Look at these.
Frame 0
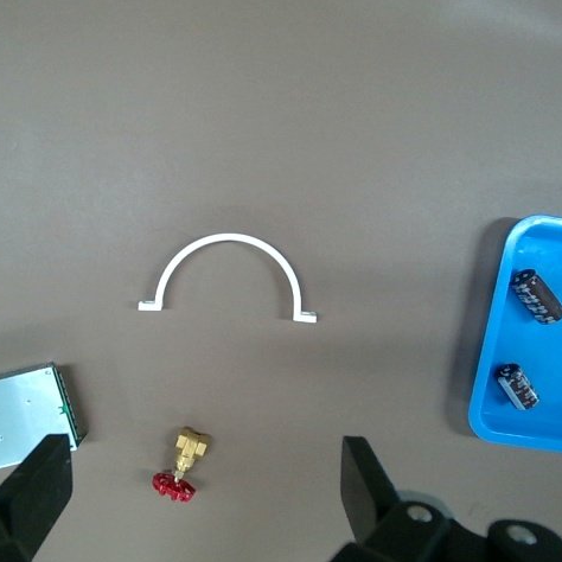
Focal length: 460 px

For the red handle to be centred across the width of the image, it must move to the right.
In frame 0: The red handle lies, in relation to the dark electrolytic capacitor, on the left side of it in the image.
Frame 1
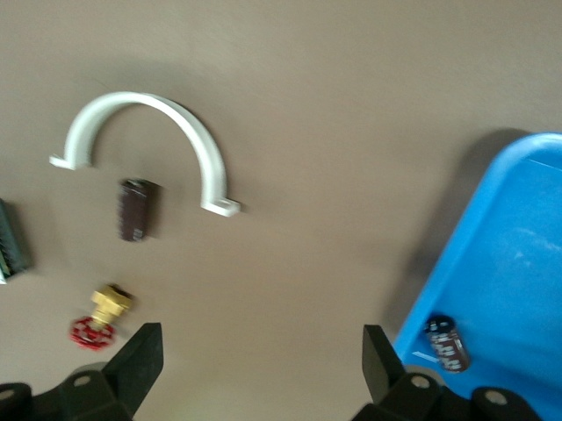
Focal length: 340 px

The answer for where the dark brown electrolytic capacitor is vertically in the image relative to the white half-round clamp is down.
